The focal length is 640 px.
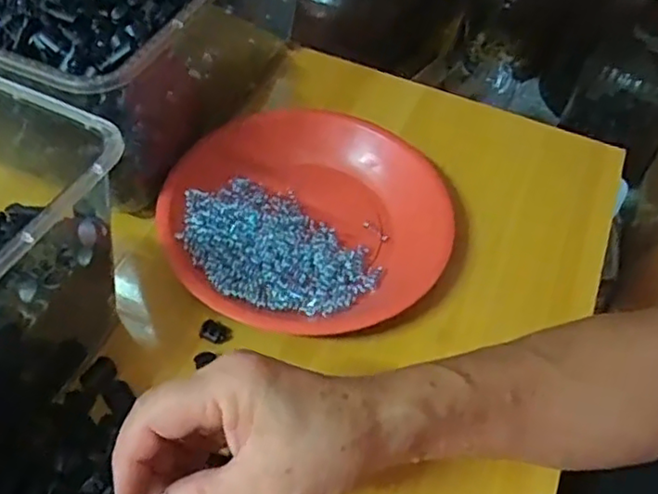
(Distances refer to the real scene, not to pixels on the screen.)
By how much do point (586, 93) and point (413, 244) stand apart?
851 millimetres

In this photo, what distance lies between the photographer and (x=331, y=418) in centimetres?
26.5

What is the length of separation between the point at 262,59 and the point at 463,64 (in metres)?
0.84

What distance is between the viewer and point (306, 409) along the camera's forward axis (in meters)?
0.26

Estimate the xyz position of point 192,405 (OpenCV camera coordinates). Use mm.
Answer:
(-55, 63, 258)

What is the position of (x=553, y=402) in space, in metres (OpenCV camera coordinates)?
(0.109, 0.075, 0.320)

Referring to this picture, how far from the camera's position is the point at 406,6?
3.895 feet

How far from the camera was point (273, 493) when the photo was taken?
254 millimetres

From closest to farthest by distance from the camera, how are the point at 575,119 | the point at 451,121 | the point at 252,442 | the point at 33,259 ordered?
1. the point at 252,442
2. the point at 33,259
3. the point at 451,121
4. the point at 575,119

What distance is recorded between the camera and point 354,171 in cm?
48.4

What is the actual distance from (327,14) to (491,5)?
1.107ft

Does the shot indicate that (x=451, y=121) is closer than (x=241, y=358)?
No

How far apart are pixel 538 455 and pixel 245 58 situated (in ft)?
1.19

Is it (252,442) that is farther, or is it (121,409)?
(121,409)

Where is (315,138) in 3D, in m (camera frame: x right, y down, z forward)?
(-0.011, -0.084, 0.493)

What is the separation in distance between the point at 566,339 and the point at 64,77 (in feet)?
0.97

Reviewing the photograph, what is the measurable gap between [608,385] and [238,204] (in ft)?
0.84

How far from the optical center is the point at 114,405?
1.187 feet

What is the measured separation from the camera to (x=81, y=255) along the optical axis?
0.33 metres

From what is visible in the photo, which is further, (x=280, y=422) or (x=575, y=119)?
(x=575, y=119)

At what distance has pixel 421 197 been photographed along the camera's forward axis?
461 mm

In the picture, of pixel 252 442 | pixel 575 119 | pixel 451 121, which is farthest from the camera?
pixel 575 119

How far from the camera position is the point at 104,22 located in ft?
1.47
